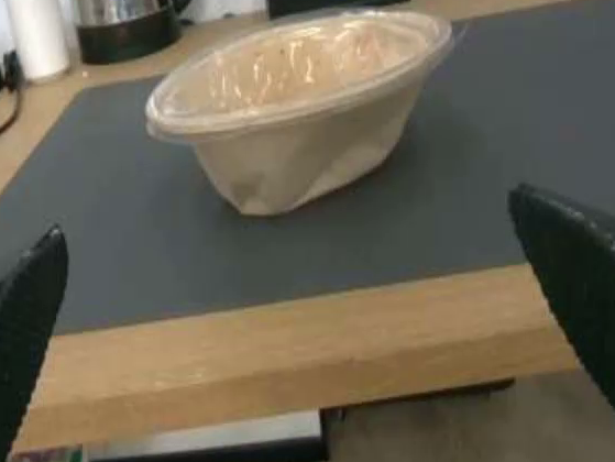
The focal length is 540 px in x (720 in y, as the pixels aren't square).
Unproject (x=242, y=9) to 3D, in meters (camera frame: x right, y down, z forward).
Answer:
(-0.104, -0.265, 0.827)

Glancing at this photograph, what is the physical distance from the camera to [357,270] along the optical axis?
11.46 inches

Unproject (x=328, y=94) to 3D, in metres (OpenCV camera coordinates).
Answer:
(0.011, -0.055, 0.286)

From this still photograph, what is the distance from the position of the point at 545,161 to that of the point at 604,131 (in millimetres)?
54

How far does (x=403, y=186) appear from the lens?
354mm

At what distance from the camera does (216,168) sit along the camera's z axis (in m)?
0.313

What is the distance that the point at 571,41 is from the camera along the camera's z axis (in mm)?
528

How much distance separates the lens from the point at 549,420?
1.231 m

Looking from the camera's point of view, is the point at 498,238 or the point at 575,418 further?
the point at 575,418

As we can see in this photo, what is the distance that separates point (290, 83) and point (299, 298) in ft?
0.533

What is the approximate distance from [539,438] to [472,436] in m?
0.131

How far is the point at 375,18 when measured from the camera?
1.317 feet

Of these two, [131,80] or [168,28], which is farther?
[168,28]

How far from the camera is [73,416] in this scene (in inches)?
9.46

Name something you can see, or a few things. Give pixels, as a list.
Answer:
- dish (303,102)

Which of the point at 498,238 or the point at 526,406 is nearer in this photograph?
the point at 498,238

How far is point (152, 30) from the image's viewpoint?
0.700 m

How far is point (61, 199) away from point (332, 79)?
0.733ft
